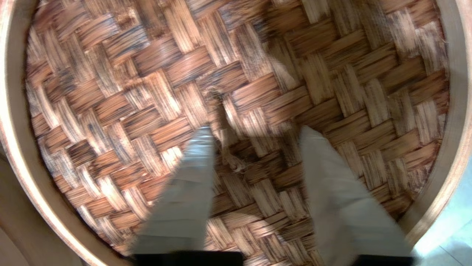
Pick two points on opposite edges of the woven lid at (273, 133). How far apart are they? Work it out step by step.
Physical size ~ 24.0 cm
Edge pixels: (34, 133), (443, 133)
Size in pixels = 443 - 34 = 409 px
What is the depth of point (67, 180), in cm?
15.2
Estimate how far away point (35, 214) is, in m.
0.154
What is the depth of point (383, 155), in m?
0.134
